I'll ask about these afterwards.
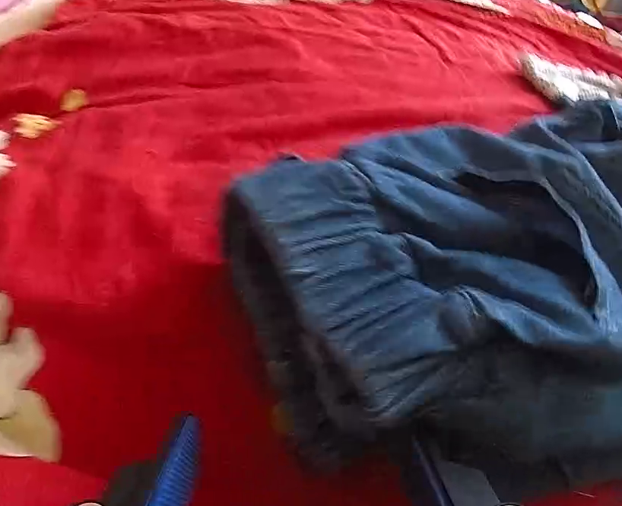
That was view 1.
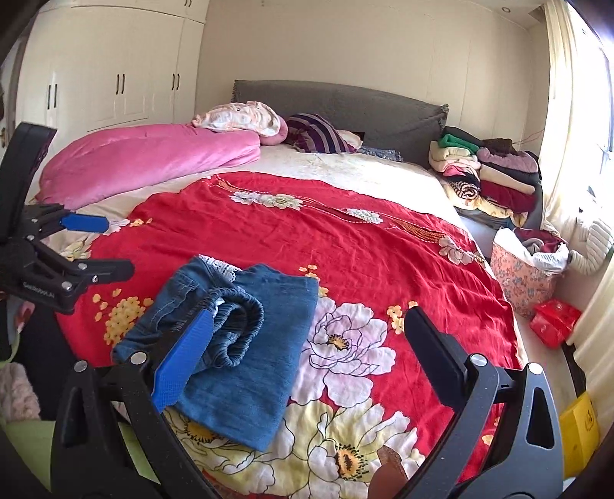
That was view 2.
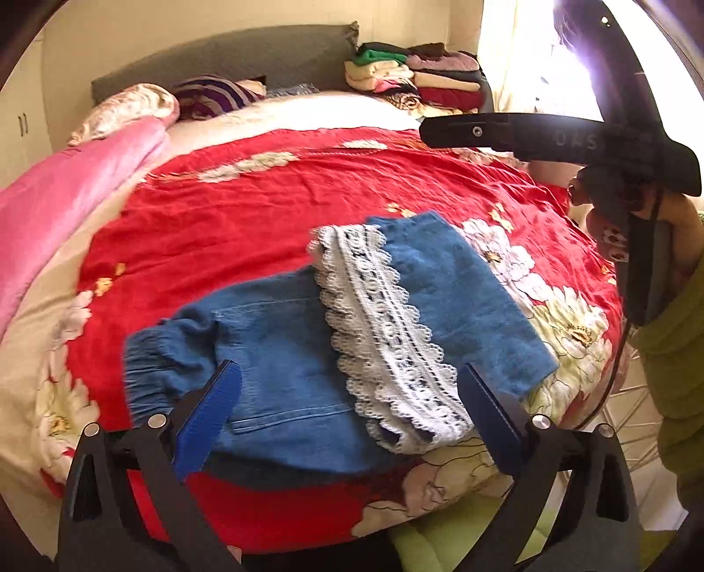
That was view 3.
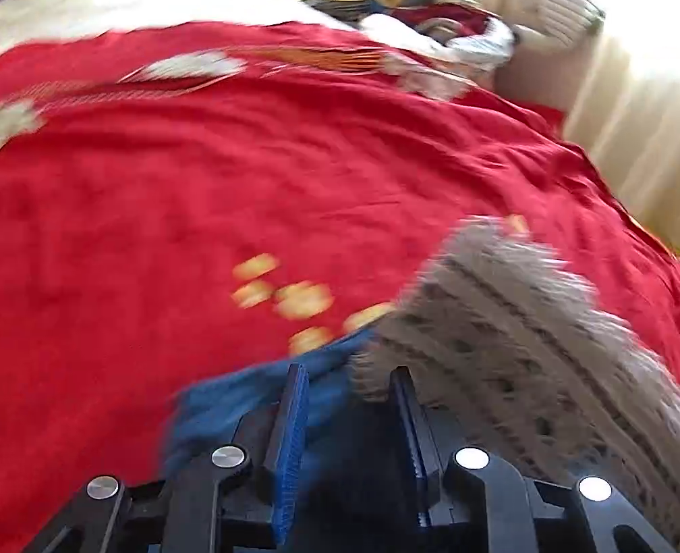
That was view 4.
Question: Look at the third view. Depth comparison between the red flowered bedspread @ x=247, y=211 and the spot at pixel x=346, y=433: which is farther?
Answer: The farther one is the red flowered bedspread @ x=247, y=211.

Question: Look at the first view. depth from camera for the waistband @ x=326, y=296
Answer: Maybe 124 millimetres.

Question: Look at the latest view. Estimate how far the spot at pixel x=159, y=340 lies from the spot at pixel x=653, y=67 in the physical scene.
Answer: About 1548 millimetres.

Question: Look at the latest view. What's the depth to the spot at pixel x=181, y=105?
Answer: Around 295 millimetres.

